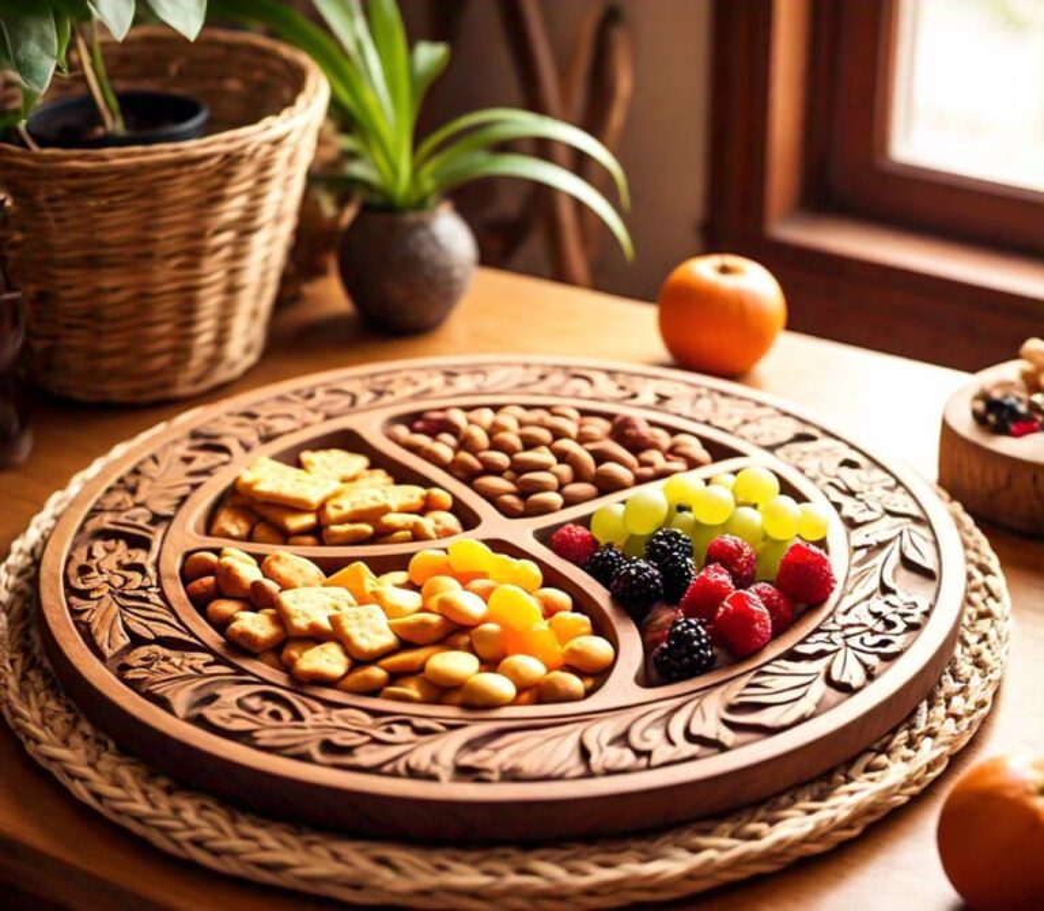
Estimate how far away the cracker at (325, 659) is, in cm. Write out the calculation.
Edges: (292, 664), (352, 663)
Actual span ≈ 2.3 cm
Span in the image = √((352 − 292)² + (664 − 663)²) = 60 px
Focal length ≈ 2430 px
Depth = focal length × actual span ÷ span in the image = 2430 × 2.3 ÷ 60 = 93.2 cm
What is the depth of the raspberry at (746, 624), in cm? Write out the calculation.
Edges: (740, 589), (740, 658)
Actual span ≈ 2.7 cm
Span in the image = 658 − 589 = 69 px
Depth = focal length × actual span ÷ span in the image = 2430 × 2.7 ÷ 69 = 95.1 cm
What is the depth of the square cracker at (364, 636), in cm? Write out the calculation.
Edges: (351, 607), (377, 659)
Actual span ≈ 2.3 cm
Span in the image = √((377 − 351)² + (659 − 607)²) = 58 px
Depth = focal length × actual span ÷ span in the image = 2430 × 2.3 ÷ 58 = 96.4 cm
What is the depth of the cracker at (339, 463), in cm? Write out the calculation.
Edges: (299, 456), (367, 471)
Actual span ≈ 3.2 cm
Span in the image = √((367 − 299)² + (471 − 456)²) = 70 px
Depth = focal length × actual span ÷ span in the image = 2430 × 3.2 ÷ 70 = 111.1 cm
